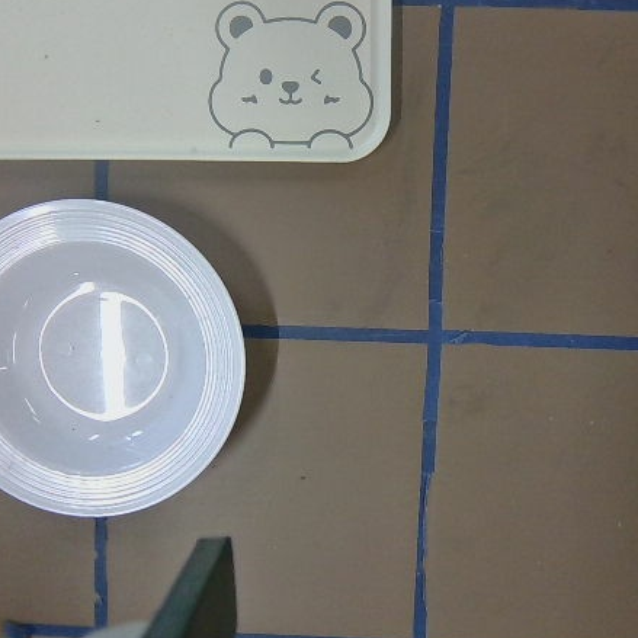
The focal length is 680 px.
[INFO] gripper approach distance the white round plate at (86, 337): 333 millimeters.
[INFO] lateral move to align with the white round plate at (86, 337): Left by 230 millimeters.
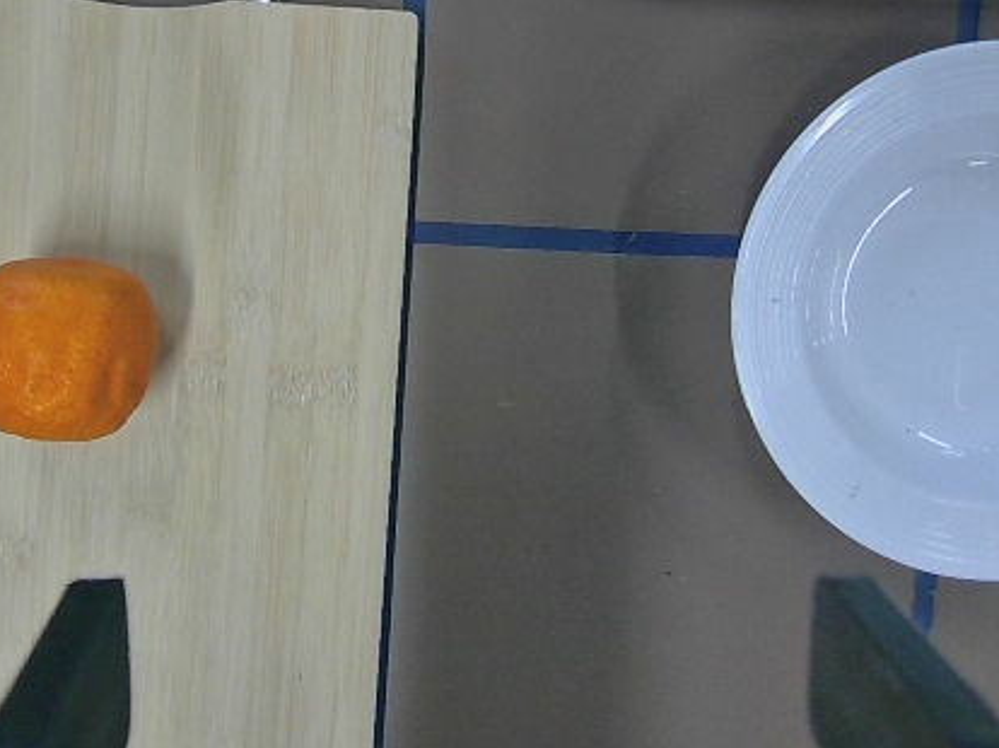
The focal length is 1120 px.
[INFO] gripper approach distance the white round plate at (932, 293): 327 millimeters.
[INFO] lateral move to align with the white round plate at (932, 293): Right by 230 millimeters.
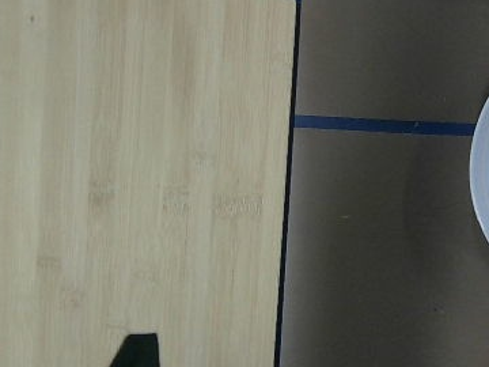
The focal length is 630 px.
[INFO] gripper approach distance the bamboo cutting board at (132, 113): 332 millimeters.
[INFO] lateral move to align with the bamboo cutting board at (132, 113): Left by 142 millimeters.
